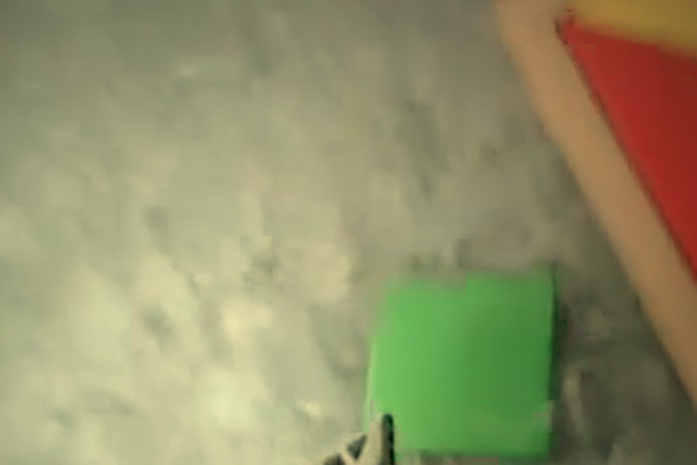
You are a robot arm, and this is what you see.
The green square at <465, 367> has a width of 34 mm.
